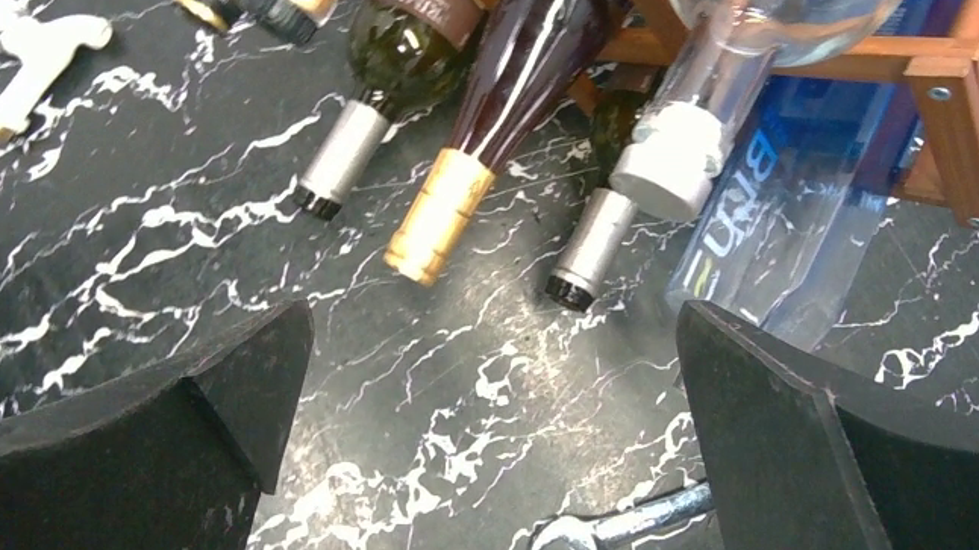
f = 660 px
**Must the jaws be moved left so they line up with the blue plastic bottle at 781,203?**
No

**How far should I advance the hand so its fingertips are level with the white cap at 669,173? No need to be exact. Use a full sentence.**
Depth-wise, along the approach, the white cap at 669,173 lies in front of the fingers by 72 millimeters.

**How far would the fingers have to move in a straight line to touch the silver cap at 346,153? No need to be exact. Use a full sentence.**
The separation between the fingertips and the silver cap at 346,153 measures 245 millimeters.

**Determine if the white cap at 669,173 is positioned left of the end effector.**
No

